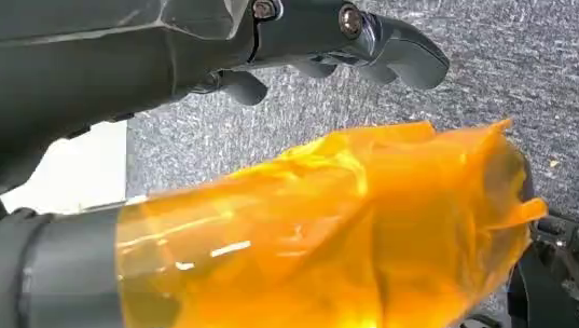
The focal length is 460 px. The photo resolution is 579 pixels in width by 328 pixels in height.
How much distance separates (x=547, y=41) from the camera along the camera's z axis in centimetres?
56.1

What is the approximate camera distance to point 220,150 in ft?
3.524

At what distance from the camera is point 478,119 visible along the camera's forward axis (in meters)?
0.632

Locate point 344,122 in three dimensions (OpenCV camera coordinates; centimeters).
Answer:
(9.7, -7.2, 80.8)

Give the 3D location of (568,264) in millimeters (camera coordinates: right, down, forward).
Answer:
(335, 121, 522)

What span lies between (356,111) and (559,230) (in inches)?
14.49

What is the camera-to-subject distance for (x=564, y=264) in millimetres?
526

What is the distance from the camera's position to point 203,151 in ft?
3.685

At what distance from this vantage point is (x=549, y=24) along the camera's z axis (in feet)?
1.825

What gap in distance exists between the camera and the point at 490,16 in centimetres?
61.0

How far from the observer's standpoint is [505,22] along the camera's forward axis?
596mm

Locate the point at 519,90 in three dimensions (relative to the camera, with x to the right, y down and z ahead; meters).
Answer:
(0.302, -0.097, 0.591)

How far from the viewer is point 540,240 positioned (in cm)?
55.0
